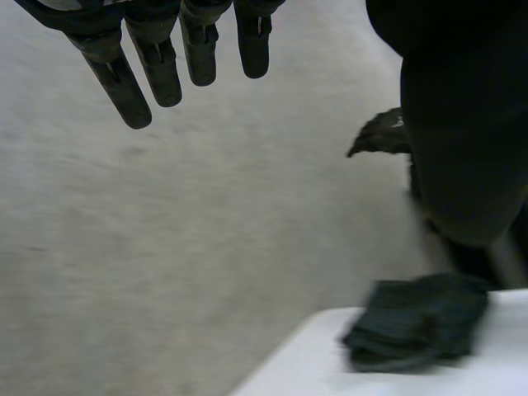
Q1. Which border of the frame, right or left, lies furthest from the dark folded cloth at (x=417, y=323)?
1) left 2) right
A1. 1

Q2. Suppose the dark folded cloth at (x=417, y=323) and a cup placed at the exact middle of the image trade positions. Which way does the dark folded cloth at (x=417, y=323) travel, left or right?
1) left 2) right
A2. 1

